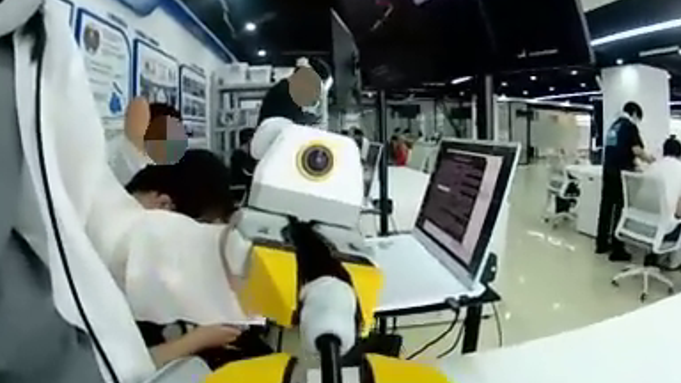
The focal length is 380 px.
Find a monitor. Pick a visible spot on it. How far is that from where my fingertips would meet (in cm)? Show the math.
Where the fingertips would meet: at (344, 364), depth ≈ 12.5 cm
Monitor: at (469, 185), depth ≈ 67.1 cm
Forward = object depth - fingertip depth = 67.1 - 12.5 = 54.6 cm
Right of the fingertips ≈ 25.0 cm
Down from the fingertips ≈ -7.7 cm
Straight-line distance = √(forward² + right² + down²) = √(54.6² + 25.0² + (-7.7)²) = 60.5 cm
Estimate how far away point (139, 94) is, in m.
2.320
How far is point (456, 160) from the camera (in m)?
0.745
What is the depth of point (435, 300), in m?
0.561
